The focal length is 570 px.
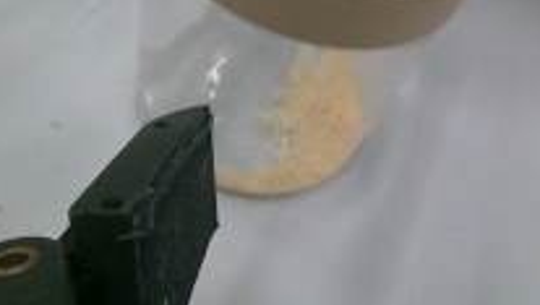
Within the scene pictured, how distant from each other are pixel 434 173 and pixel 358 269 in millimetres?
50

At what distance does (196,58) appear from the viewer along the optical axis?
20.6 centimetres

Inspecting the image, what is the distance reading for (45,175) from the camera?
6.81 inches

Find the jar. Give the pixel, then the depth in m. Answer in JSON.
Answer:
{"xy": [288, 105], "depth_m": 0.203}

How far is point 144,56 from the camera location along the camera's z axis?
201 mm

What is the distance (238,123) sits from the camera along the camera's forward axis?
0.195 m

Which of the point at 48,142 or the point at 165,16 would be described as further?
the point at 165,16

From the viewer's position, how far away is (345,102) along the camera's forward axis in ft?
0.683

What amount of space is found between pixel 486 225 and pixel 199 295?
0.338ft

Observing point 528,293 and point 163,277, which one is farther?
point 528,293

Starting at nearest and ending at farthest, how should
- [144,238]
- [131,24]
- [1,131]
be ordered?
[144,238] < [1,131] < [131,24]

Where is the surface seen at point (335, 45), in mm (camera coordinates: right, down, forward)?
(14, -22, 116)

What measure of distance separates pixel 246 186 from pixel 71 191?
0.051 metres

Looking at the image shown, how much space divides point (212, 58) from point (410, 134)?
0.078 metres

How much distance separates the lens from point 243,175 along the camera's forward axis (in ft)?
0.606

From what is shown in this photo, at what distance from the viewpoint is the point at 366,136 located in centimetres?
20.4

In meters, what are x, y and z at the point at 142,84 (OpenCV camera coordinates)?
(-0.042, -0.023, 0.195)

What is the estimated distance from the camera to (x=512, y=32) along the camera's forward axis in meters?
0.250
